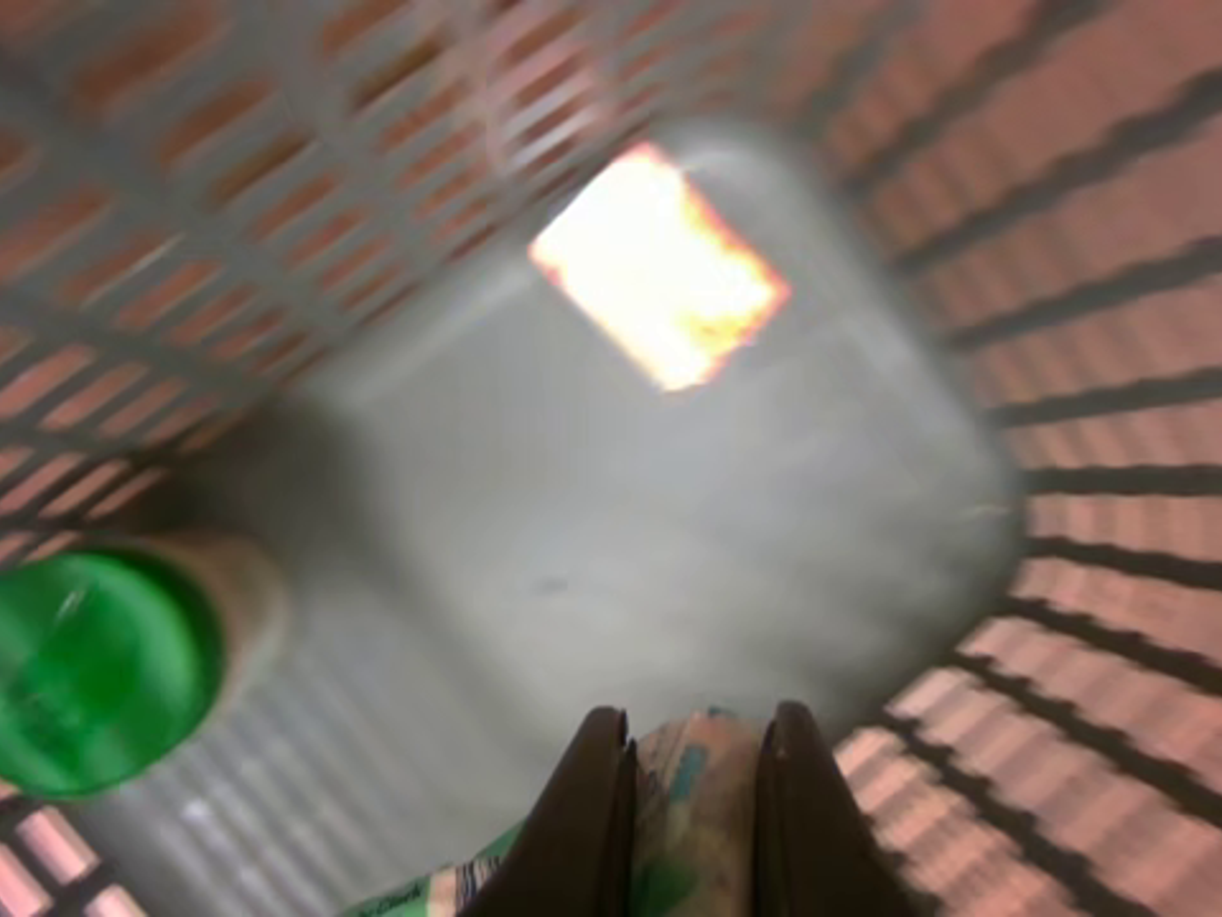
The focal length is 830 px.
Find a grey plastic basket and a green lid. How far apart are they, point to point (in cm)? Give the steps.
Grey plastic basket: at (1159, 383), depth: about 24.5 cm
Green lid: at (77, 668), depth: about 22.4 cm
Gap in the image plane: about 31.9 cm
Depth gap = 24.5 - 22.4 = 2.1 cm
Total distance = sqrt(gap in the image plane^2 + depth gap^2) = sqrt(31.9^2 + 2.1^2) = 32.0 cm
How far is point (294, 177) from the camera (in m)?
0.175
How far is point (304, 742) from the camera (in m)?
0.308
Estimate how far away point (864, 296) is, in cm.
32.9
